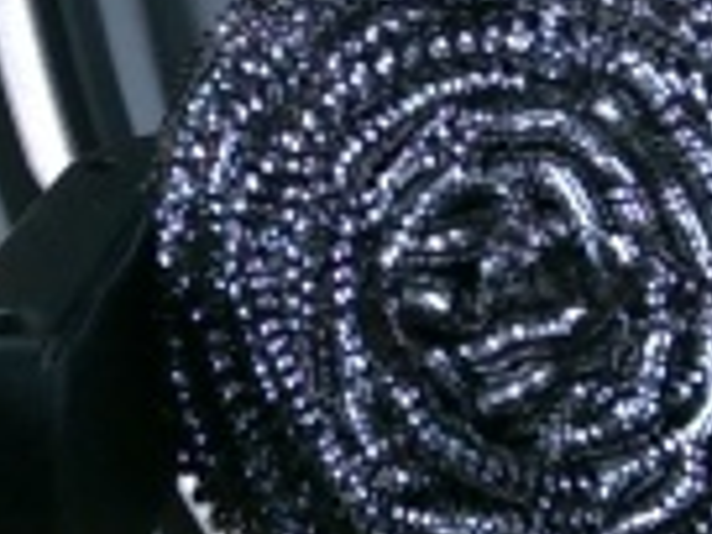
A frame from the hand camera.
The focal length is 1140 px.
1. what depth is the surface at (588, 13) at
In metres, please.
0.069
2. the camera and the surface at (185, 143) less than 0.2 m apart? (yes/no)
yes
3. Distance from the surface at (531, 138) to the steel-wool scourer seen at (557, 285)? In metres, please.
0.009
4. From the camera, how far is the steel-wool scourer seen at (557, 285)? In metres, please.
0.070
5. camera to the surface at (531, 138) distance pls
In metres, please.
0.069
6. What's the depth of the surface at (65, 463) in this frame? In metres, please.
0.071
